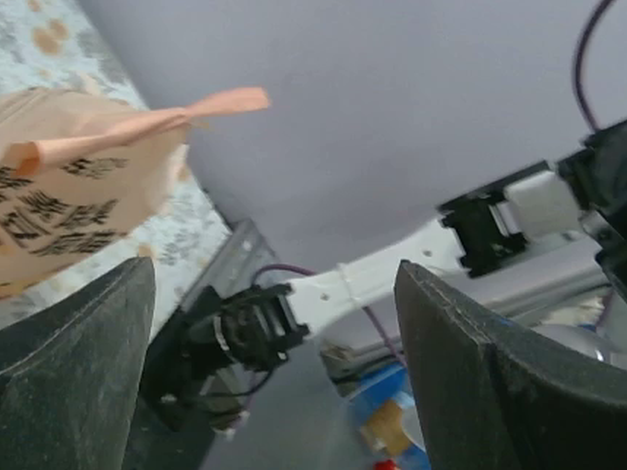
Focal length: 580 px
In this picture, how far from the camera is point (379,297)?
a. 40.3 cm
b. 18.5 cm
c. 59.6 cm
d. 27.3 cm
c
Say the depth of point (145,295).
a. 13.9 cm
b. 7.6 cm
a
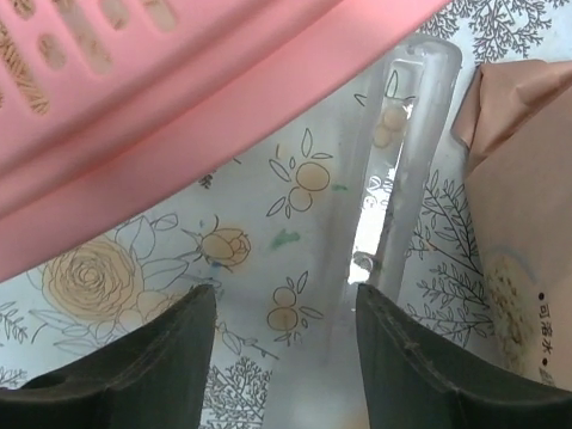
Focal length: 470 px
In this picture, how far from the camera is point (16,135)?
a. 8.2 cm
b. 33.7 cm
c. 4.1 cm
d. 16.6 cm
a
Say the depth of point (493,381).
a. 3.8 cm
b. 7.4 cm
b
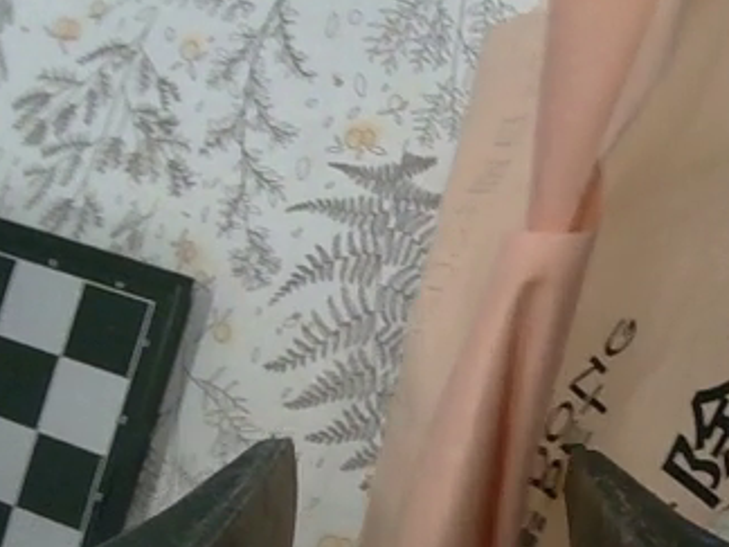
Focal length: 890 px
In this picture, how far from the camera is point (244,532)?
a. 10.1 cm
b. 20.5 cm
a
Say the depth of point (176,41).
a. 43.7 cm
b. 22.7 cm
a
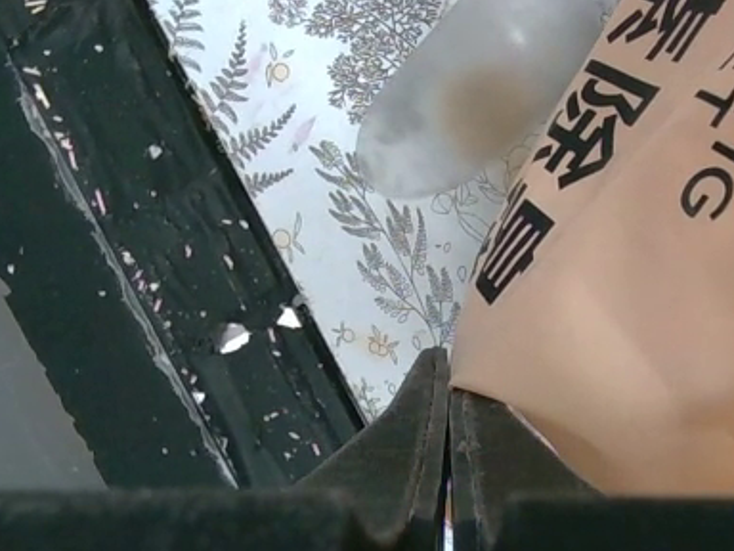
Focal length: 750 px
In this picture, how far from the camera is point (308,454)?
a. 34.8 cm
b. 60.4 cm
a
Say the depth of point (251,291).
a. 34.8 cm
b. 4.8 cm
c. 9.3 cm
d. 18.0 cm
a
